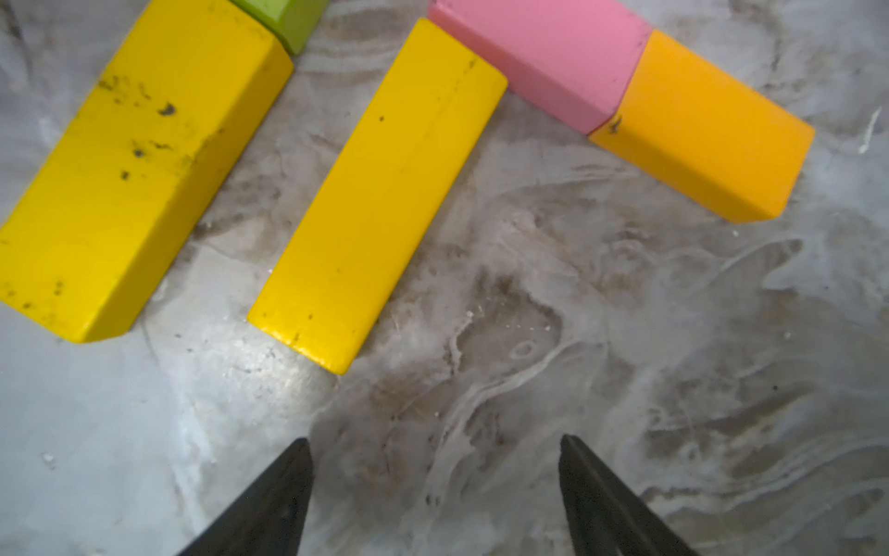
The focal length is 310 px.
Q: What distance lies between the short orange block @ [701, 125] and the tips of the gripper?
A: Looks like 0.121 meters.
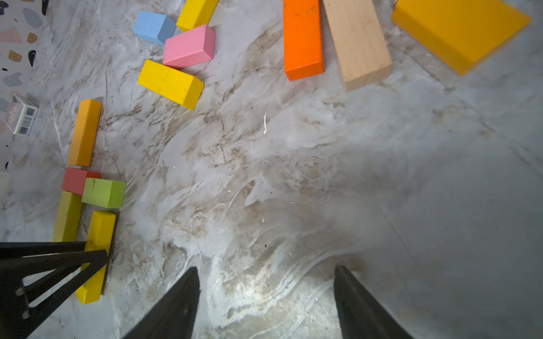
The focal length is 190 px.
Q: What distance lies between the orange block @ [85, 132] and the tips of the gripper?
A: Looks like 0.324 meters.
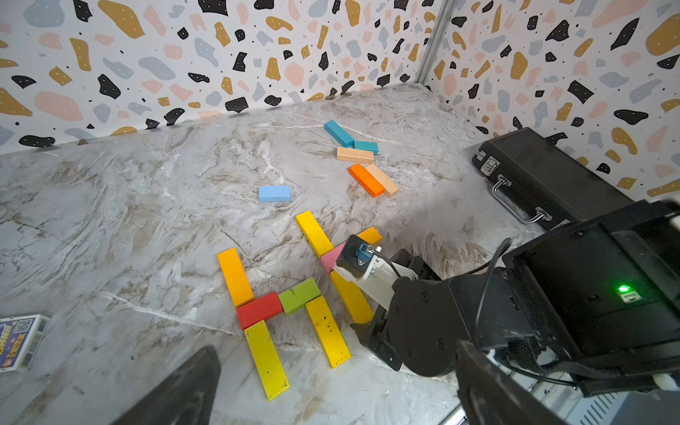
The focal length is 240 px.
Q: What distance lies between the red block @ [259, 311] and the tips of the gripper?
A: Looks like 0.280 meters.
